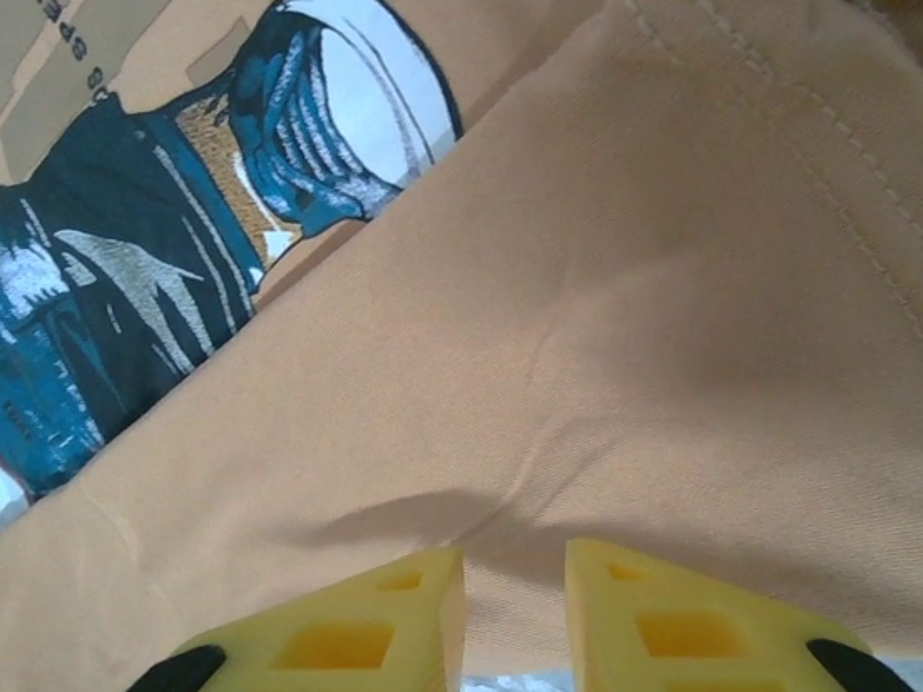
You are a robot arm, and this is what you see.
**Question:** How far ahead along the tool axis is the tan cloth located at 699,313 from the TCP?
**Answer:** 2.5 centimetres

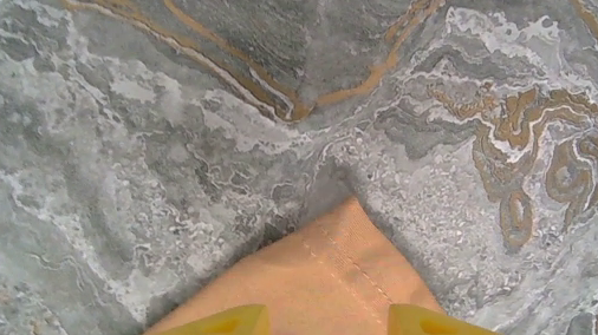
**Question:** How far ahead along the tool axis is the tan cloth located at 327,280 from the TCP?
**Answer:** 3.1 centimetres

